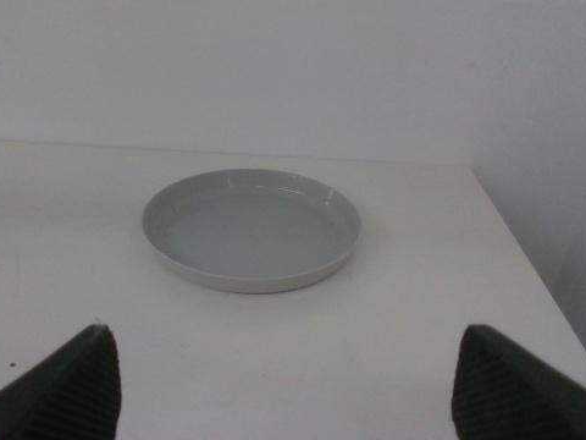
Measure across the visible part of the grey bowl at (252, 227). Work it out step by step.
Actual size ~ 17.8 cm
Opposite edges: (144, 231), (360, 231)
Size in the image = 360 - 144 = 216 px
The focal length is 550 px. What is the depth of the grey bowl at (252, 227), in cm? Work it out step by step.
Distance from the camera = focal length * actual size / size in the image = 550 * 17.8 / 216 = 45.3 cm
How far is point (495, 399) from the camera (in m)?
0.101
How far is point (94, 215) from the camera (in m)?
0.496
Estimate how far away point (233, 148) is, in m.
0.626
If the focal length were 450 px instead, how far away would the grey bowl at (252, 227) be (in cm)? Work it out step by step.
Distance from the camera = focal length * actual size / size in the image = 450 * 17.8 / 216 = 37.1 cm
